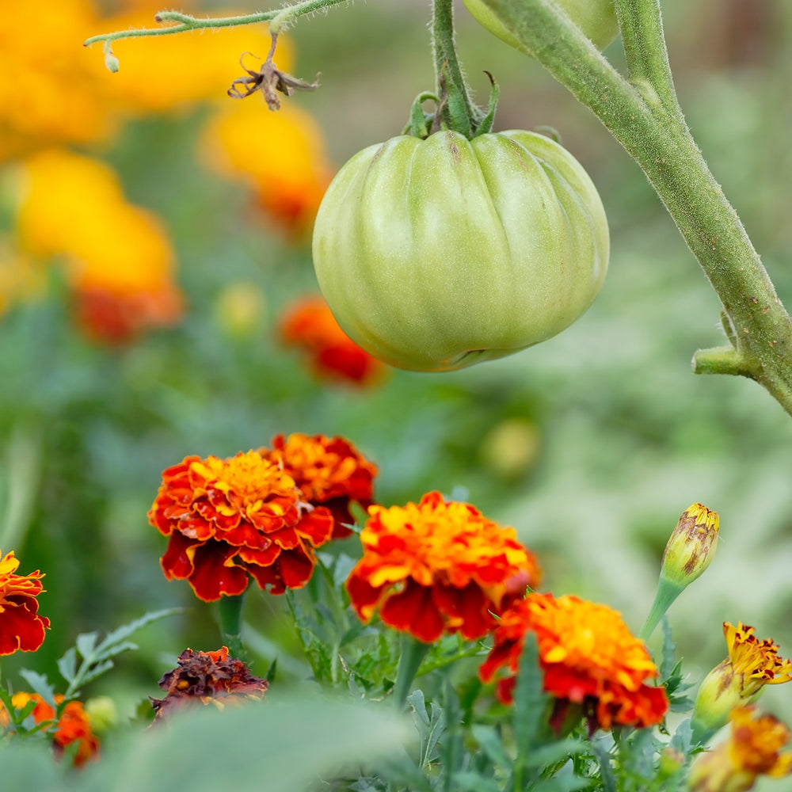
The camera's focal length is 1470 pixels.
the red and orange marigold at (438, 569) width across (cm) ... 4.4
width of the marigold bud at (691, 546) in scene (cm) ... 1.3
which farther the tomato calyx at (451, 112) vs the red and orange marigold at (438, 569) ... tomato calyx
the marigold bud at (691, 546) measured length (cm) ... 2.3
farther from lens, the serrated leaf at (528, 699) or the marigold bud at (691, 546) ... marigold bud
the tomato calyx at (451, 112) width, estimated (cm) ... 2.5
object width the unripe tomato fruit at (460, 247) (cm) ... 7.9
